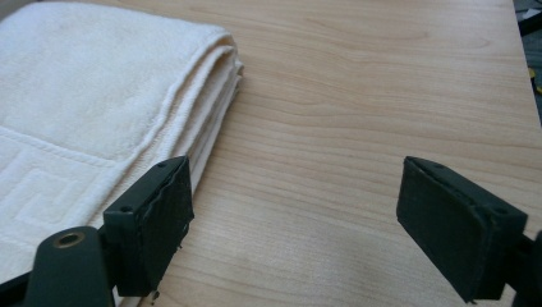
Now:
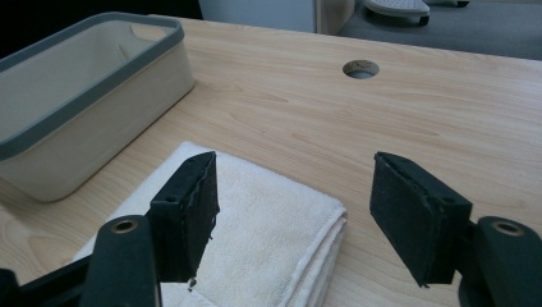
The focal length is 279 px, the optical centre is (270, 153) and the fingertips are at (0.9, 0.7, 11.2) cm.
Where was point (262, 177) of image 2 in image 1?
[129, 16]
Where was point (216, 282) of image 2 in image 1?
[64, 122]
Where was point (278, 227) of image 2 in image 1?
[146, 59]
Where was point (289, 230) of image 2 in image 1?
[159, 61]
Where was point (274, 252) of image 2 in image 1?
[142, 86]
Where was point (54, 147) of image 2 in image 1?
out of view
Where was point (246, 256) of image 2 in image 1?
[106, 95]
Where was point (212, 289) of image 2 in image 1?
[58, 131]
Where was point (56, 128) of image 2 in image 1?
out of view
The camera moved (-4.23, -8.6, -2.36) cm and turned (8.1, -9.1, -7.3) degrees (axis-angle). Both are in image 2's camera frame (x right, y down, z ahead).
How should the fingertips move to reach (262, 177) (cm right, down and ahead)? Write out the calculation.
Same point in image 1: (129, 16)
Lens distortion: small
Corrected for the turn = (129, 16) rotated by (-8.1, 9.1, 7.3) degrees = (201, 56)
Shift in y = 56 - 177 = -121 px
Pixels from centre = 56 - 153 = -97 px
Depth = (focal length * move down - pixels from centre * move ahead) / shift = (279 * (-8.6) - (-97) * (-2.36)) / (-121) = (-2399.4 - 228.92) / (-121) = -2628.32 / (-121) = 21.7 cm
Right of the camera = (x - centre x) * depth / focal length = (262 - 270) * 21.7 / 279 = -0.6 cm
Down from the camera = (y - centre y) * depth / focal length = (177 - 153) * 21.7 / 279 = 1.9 cm
From the fingertips = (right, down, depth) - fingertips = (-0.6, 1.9, 21.7) - (0.9, 0.7, 11.2) = (-1.5, 1.2, 10.5) cm
Between the fingers? no
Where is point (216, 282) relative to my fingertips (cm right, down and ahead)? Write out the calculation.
Same point in image 1: (64, 122)
Lens distortion: small
Corrected for the turn = (64, 122) rotated by (-8.1, 9.1, 7.3) degrees = (130, 142)
Shift in y = 142 - 282 = -140 px
Pixels from centre = 142 - 153 = -11 px
Depth = (focal length * move down - pixels from centre * move ahead) / shift = (279 * (-8.6) - (-11) * (-2.36)) / (-140) = (-2399.4 - 25.96) / (-140) = -2425.36 / (-140) = 17.3 cm
Right of the camera = (x - centre x) * depth / focal length = (216 - 270) * 17.3 / 279 = -3.3 cm
Down from the camera = (y - centre y) * depth / focal length = (282 - 153) * 17.3 / 279 = 8.0 cm
From the fingertips = (right, down, depth) - fingertips = (-3.3, 8.0, 17.3) - (0.9, 0.7, 11.2) = (-4.2, 7.3, 6.1) cm
Between the fingers? no
